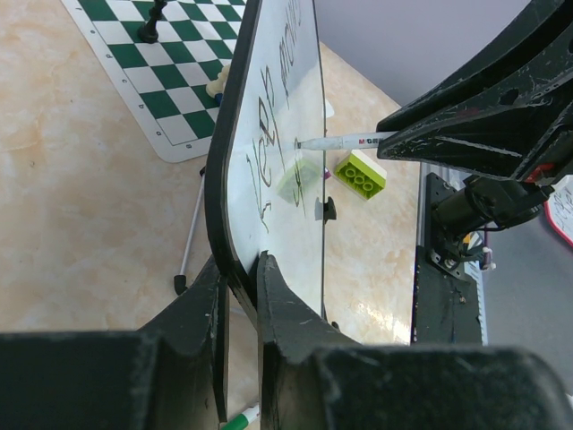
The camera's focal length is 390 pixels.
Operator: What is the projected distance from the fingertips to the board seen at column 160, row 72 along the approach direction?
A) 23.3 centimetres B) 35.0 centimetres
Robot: B) 35.0 centimetres
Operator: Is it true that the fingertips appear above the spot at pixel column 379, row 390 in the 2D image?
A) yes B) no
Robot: A) yes
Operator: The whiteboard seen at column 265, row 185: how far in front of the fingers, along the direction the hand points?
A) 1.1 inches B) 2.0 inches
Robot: A) 1.1 inches
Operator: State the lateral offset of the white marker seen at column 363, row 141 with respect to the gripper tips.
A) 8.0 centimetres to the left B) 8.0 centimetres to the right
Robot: B) 8.0 centimetres to the right
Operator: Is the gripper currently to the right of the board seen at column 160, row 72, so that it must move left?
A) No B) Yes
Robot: B) Yes
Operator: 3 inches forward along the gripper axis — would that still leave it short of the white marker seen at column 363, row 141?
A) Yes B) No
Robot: A) Yes
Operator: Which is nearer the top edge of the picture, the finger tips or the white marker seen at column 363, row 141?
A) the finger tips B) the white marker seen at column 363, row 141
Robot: B) the white marker seen at column 363, row 141
